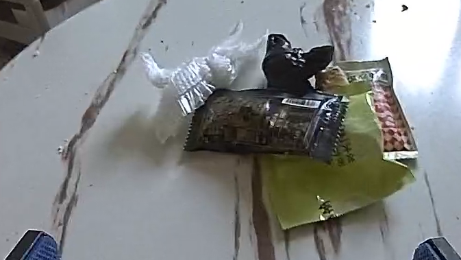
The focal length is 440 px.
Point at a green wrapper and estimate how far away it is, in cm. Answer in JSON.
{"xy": [305, 190], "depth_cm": 25.9}
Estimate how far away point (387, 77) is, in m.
0.316
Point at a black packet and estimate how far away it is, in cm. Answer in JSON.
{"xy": [244, 122], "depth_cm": 28.3}
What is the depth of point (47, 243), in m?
0.109
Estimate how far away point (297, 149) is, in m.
0.265
